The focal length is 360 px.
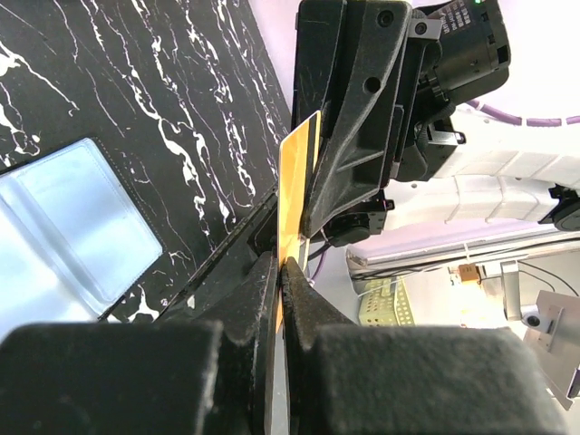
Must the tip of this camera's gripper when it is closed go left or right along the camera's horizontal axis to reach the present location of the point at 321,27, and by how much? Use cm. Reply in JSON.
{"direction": "right", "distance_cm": 2.1}

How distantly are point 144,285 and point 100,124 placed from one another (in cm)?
12.3

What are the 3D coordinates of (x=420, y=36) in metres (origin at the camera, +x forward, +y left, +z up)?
(0.187, -0.073, 0.098)

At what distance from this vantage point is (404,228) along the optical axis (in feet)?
2.50

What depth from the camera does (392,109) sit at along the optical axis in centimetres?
19.3

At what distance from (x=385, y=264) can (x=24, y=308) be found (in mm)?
698

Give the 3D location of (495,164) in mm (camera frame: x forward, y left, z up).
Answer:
(345, -208, 55)

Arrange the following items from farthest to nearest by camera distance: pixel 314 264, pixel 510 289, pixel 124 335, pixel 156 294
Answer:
pixel 510 289 > pixel 314 264 > pixel 156 294 > pixel 124 335

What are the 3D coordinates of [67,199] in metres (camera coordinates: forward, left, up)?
(0.214, 0.131, 0.012)

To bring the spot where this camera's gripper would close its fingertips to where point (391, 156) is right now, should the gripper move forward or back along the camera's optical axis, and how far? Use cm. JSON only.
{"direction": "forward", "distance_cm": 6.6}

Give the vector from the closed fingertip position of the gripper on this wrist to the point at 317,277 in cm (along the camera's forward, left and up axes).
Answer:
(43.7, -5.8, -7.6)

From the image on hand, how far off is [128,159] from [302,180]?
0.595 ft

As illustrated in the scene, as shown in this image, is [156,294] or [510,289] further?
[510,289]

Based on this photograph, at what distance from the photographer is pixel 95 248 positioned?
8.79 inches

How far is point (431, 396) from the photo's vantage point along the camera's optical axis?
30 mm

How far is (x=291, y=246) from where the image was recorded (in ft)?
0.48

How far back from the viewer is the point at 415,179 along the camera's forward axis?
33.1cm

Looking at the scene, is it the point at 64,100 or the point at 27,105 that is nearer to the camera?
the point at 27,105

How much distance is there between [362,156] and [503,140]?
0.21 metres

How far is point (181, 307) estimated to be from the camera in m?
0.29

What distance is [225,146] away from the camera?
1.375 ft

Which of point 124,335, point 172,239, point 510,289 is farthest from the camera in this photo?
point 510,289

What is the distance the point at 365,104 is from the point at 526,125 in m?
0.26

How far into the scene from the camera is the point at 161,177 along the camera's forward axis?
308mm

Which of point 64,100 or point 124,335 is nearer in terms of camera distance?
point 124,335

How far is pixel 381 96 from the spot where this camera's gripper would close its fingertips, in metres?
0.11

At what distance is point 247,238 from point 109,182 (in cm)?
19.9
